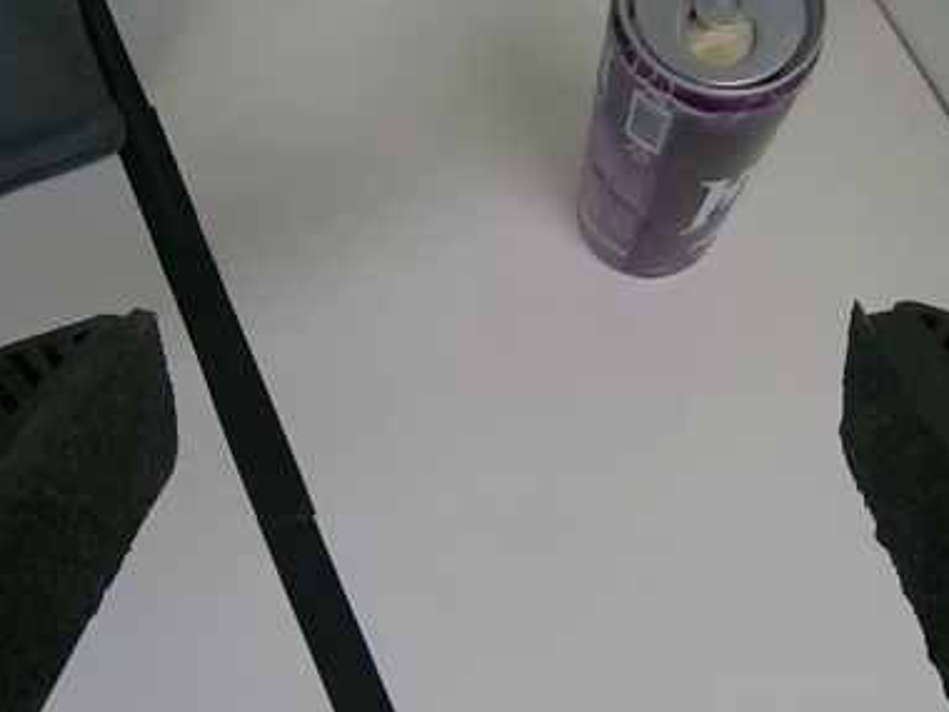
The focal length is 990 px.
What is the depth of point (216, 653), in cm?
33.7
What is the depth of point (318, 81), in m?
0.402
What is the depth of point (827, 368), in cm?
38.0
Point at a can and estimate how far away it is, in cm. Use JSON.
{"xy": [690, 113], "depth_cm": 25.2}
